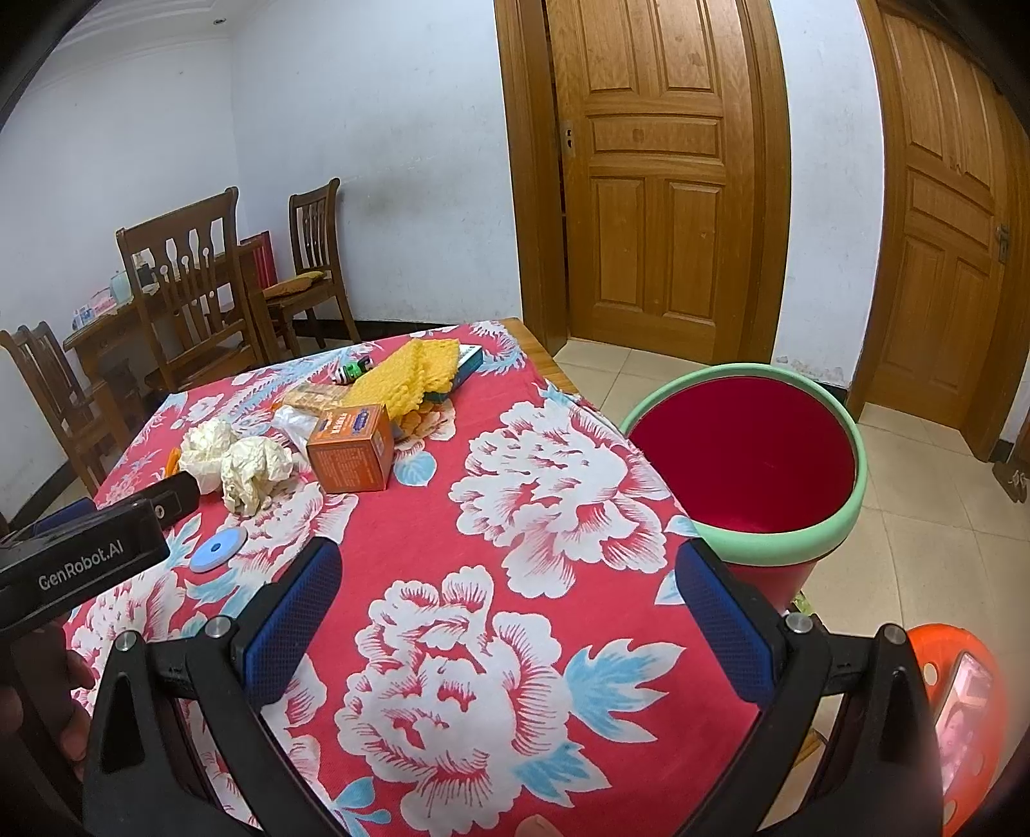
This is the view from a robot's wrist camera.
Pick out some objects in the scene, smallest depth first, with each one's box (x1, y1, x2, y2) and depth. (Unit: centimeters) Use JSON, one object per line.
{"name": "blue round disc", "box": [189, 527, 247, 573], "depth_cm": 21.5}
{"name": "crumpled white paper", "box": [221, 437, 293, 517], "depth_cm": 23.9}
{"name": "orange cardboard box", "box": [306, 405, 393, 494], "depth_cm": 24.0}
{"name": "crumpled white paper", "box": [179, 418, 239, 494], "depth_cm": 24.6}
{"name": "yellow cloth", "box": [342, 339, 459, 421], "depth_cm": 29.0}
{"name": "red trash can", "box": [621, 364, 867, 612], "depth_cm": 40.7}
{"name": "wooden chair", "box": [117, 187, 274, 392], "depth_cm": 80.2}
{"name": "wooden door", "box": [547, 0, 760, 362], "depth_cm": 111.4}
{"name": "wooden chair", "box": [264, 178, 360, 357], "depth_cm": 162.4}

